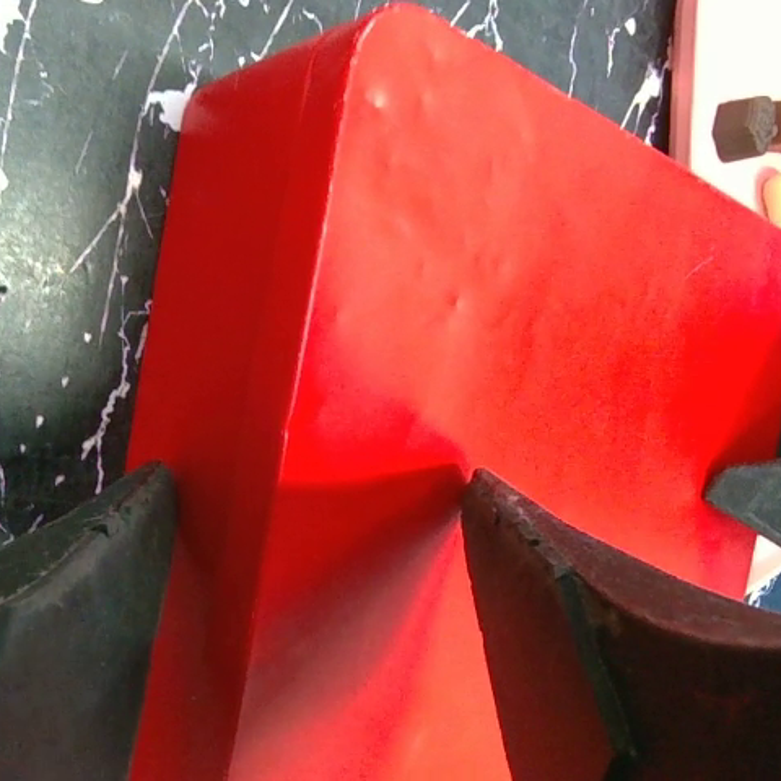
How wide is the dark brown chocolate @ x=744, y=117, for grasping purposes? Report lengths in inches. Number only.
1.1
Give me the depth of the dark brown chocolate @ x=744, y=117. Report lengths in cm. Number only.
29.3
